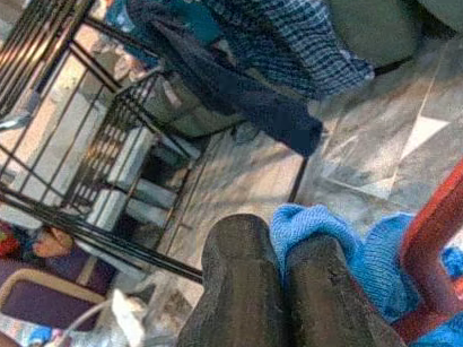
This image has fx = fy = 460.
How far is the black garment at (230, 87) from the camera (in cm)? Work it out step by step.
Real size ≈ 38.2 cm
Opposite edges: (130, 18), (315, 147)
Size in the image = sqrt((315 - 130)^2 + (147 - 18)^2) = 226 px
Depth = focal length * real size / size in the image = 460 * 38.2 / 226 = 77.8 cm
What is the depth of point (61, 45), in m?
0.701
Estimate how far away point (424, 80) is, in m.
1.237
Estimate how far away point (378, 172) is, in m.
1.201
